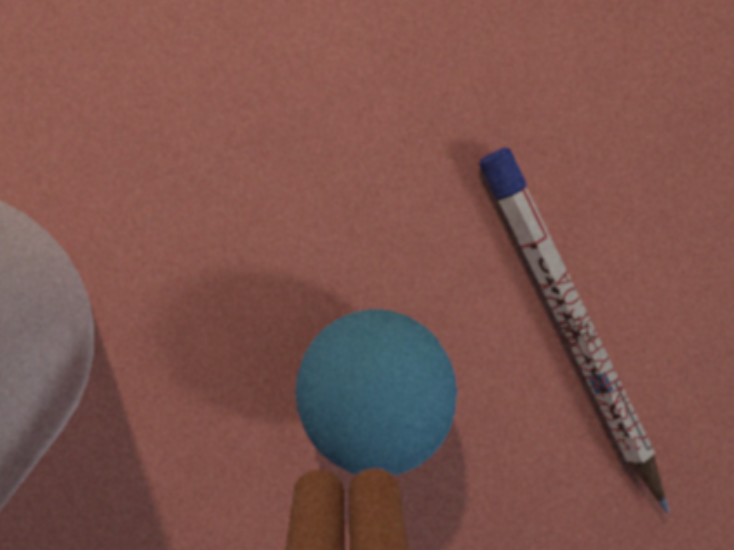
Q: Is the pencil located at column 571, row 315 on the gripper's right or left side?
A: right
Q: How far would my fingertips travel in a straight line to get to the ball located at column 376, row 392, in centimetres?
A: 2.5 centimetres
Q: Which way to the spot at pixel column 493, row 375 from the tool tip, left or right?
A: right
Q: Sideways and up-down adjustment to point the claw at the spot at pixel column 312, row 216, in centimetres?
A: 1.0 centimetres left, then 4.7 centimetres up
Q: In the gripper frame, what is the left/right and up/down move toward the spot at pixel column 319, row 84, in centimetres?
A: 0.8 centimetres left, then 8.6 centimetres up
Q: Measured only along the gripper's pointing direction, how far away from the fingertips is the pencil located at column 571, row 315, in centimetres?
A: 6.8 centimetres
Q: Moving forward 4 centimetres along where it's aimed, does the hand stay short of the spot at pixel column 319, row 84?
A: yes
